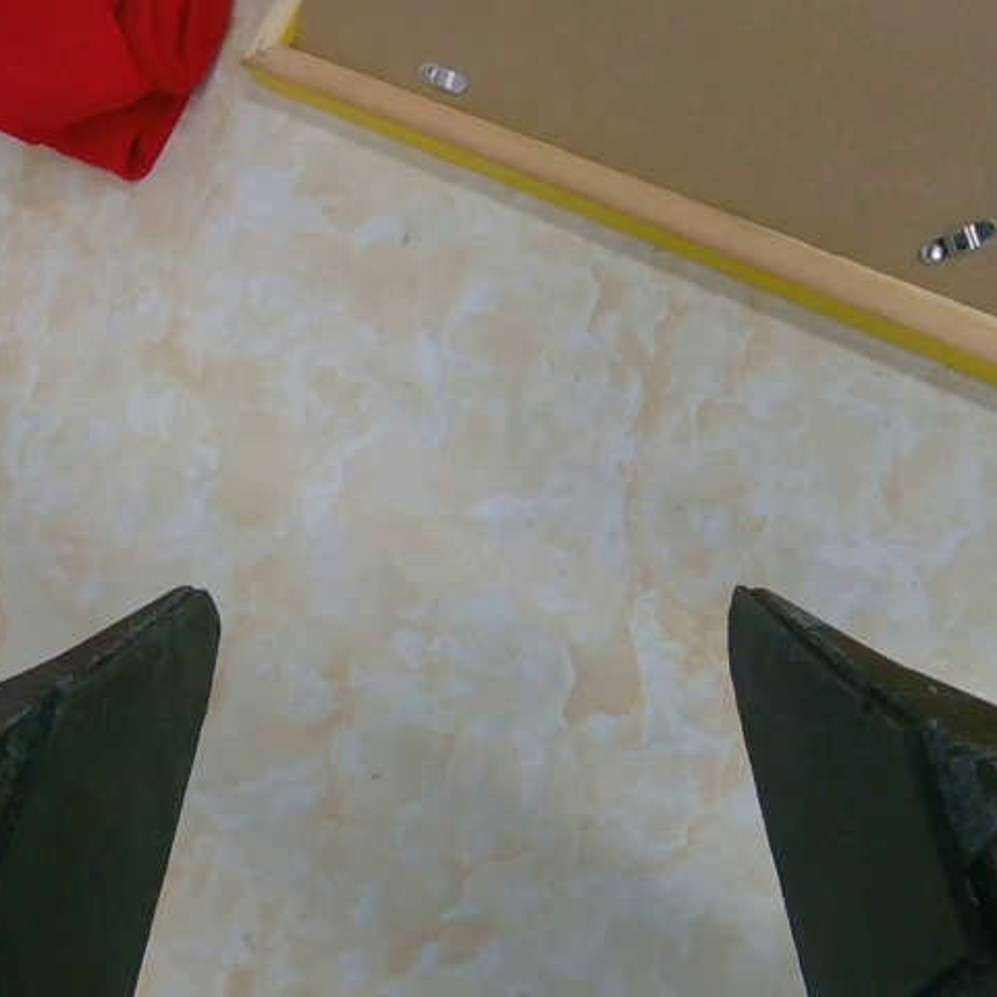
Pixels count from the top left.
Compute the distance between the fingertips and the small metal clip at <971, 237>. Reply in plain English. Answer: Straight-line range from the fingertips to the small metal clip at <971, 237>: 0.254 metres.
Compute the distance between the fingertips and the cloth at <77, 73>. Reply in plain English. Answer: Straight-line range from the fingertips to the cloth at <77, 73>: 0.363 metres.
